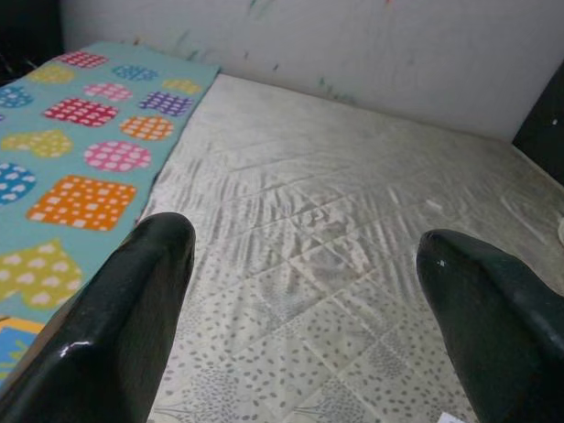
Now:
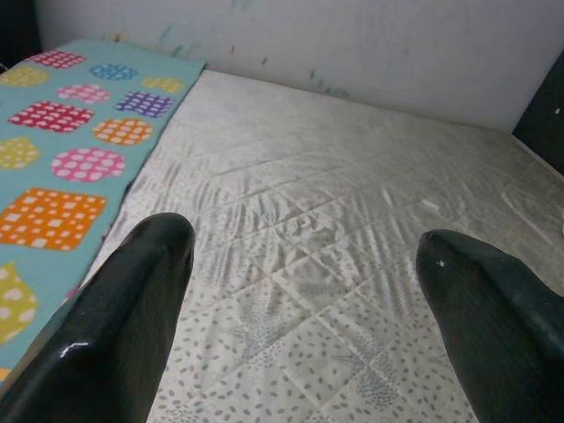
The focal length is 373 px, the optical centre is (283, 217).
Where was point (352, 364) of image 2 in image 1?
[364, 339]
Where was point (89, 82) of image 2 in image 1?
[113, 82]
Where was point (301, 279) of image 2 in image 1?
[317, 265]
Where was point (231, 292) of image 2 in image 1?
[253, 273]
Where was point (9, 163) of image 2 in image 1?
[46, 152]
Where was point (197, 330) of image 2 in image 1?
[224, 304]
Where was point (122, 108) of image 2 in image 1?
[144, 106]
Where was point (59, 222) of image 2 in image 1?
[96, 206]
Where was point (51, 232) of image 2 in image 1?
[89, 214]
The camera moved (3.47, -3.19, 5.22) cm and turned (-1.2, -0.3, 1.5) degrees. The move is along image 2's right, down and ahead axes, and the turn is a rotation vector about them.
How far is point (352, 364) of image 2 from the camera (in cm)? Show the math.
In image 1: (364, 339)
Lens distortion: small
With the camera's turn undone = (364, 339) rotated by (1.2, 0.3, -1.5) degrees = (369, 328)
Parallax in y = 328 - 364 = -36 px
Pixels from centre = 328 - 217 = 111 px
Depth = (focal length · move down - pixels from centre · move ahead) / parallax = (373 · (-3.19) - 111 · 5.22) / (-36) = (-1189.87 - 579.42) / (-36) = -1769.29 / (-36) = 49.1 cm
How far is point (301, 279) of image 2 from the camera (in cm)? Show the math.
In image 1: (317, 265)
Lens distortion: small
With the camera's turn undone = (317, 265) rotated by (1.2, 0.3, -1.5) degrees = (320, 256)
Parallax in y = 256 - 279 = -23 px
Pixels from centre = 256 - 217 = 39 px
Depth = (focal length · move down - pixels from centre · move ahead) / parallax = (373 · (-3.19) - 39 · 5.22) / (-23) = (-1189.87 - 203.58) / (-23) = -1393.45 / (-23) = 60.6 cm
